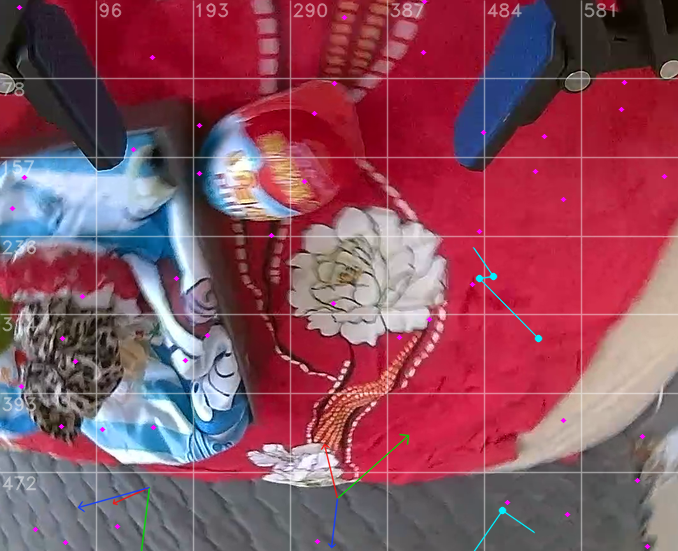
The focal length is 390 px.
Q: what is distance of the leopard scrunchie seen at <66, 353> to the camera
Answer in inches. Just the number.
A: 6.2
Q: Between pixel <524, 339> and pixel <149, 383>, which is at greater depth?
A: pixel <149, 383>
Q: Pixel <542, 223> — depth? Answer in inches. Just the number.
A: 7.0
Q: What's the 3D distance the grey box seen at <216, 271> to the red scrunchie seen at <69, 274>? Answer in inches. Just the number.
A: 2.8
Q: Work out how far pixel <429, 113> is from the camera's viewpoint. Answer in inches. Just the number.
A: 6.0
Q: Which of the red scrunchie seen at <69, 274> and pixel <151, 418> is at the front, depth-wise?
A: red scrunchie seen at <69, 274>
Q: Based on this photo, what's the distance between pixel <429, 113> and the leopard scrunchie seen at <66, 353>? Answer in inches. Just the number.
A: 8.0
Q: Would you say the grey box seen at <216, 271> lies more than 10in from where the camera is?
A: No.
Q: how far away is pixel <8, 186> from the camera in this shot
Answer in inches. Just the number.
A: 4.8
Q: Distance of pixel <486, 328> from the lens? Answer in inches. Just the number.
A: 8.7
